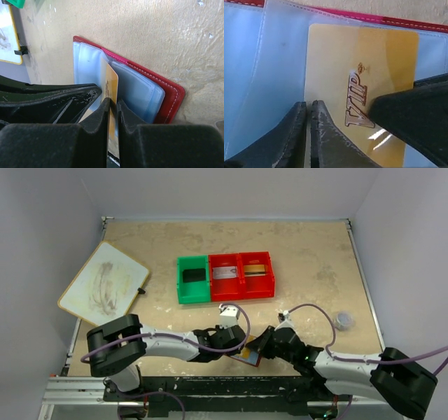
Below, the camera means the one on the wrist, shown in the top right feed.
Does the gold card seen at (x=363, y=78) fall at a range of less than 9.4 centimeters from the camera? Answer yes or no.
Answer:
No
